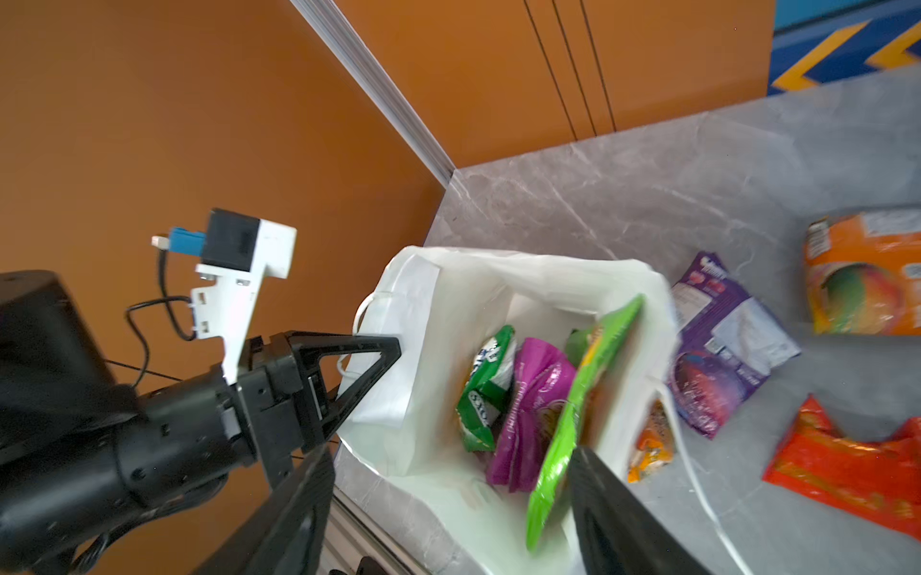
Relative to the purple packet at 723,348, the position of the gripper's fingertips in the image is lower.
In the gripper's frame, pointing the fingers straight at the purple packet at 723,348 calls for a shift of 11.1 in to the right and 4.7 in down.
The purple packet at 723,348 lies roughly 14.4 in from the fingertips.
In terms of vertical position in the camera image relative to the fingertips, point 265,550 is further down.
